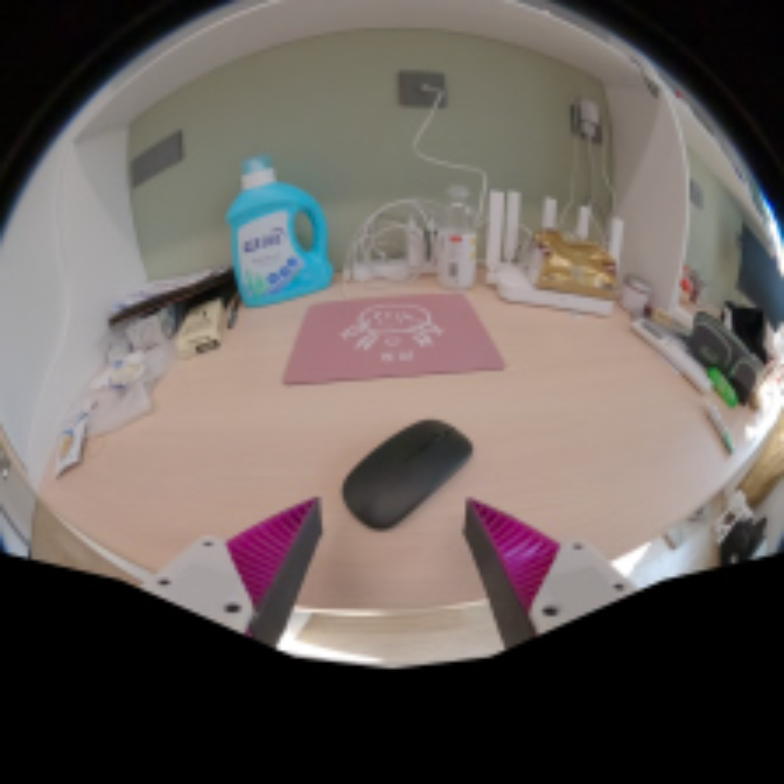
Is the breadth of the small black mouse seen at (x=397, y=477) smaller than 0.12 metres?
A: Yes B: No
A

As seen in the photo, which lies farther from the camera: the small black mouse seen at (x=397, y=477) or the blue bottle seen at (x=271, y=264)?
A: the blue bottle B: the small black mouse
A

